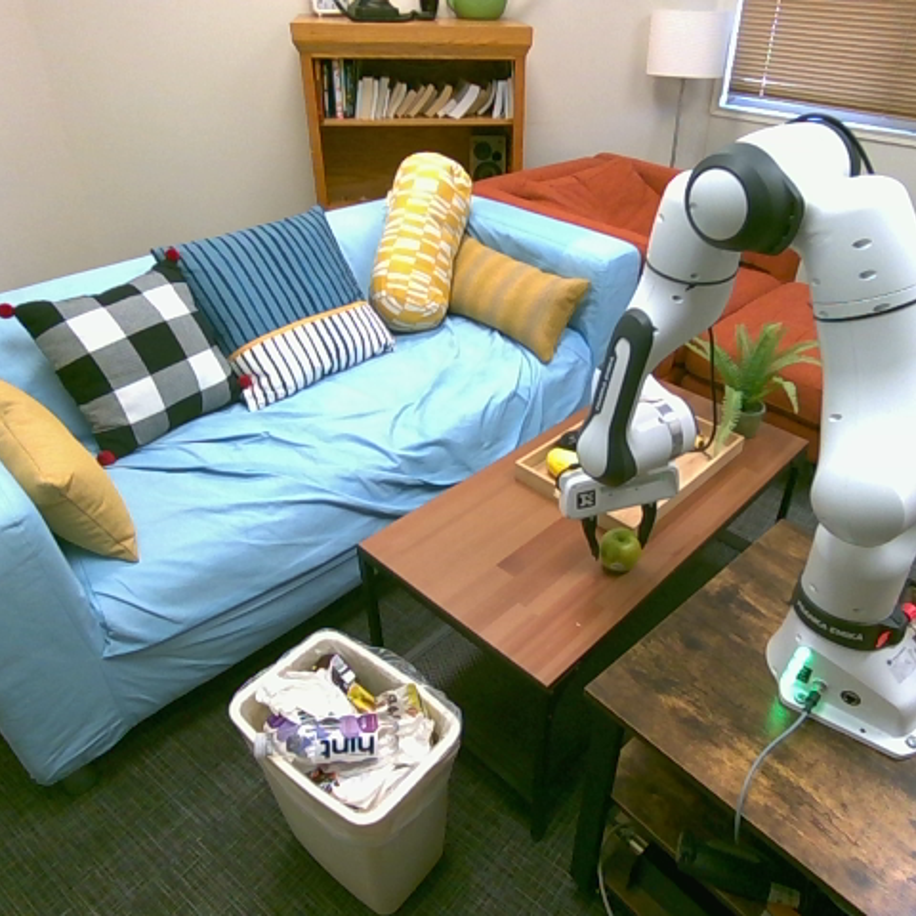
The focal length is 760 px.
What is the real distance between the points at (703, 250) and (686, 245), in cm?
2.1
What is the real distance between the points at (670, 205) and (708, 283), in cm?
10.1
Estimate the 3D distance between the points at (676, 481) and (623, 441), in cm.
26.6
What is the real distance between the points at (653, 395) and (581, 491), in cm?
20.5
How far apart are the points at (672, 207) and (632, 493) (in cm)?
48.6
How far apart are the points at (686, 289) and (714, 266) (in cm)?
4.1
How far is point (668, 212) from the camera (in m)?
0.889
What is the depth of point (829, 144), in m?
0.768
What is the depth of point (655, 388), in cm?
108.6
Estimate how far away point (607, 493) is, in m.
1.209
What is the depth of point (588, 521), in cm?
123.5
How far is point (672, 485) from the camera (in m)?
1.234
